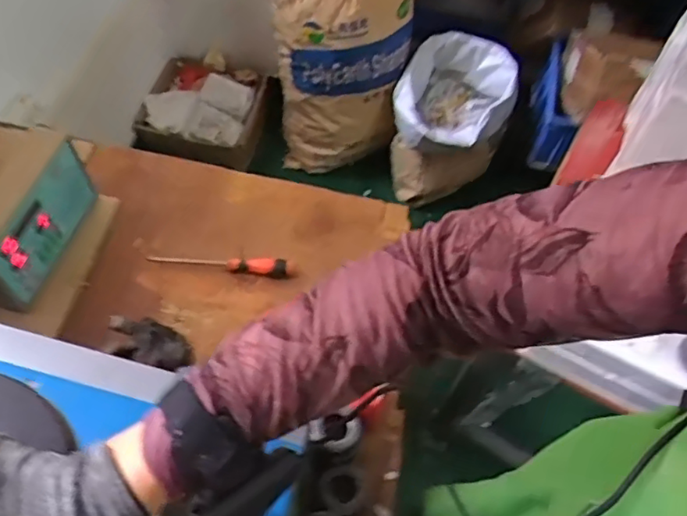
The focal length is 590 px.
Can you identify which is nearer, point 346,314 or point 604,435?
point 346,314

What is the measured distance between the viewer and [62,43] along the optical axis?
1459mm

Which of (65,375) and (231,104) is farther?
(231,104)

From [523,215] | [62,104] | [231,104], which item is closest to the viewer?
[523,215]

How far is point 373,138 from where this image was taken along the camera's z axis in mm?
1737

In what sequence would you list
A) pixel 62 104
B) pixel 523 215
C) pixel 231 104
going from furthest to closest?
pixel 231 104
pixel 62 104
pixel 523 215

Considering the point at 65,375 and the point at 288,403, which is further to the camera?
the point at 65,375

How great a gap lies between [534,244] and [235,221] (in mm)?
711

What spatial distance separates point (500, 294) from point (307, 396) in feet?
0.39

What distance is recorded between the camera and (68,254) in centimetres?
90.7

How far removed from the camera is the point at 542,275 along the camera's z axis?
28.6 cm

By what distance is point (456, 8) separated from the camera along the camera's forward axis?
204.1cm

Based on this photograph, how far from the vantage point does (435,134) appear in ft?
5.12

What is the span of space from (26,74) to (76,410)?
1134mm

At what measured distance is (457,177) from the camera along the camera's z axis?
1689 millimetres

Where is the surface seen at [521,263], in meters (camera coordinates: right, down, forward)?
(0.088, 0.003, 0.296)

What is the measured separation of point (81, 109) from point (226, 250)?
2.851 feet

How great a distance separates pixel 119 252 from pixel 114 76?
880mm

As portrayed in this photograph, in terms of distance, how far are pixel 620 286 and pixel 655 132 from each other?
27.39 inches

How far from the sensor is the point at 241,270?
2.975ft

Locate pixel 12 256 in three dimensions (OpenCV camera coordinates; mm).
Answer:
(-443, -2, 792)

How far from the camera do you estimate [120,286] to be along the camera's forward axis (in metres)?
0.88

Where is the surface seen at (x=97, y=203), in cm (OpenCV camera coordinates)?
(-39.5, -8.8, 95.1)
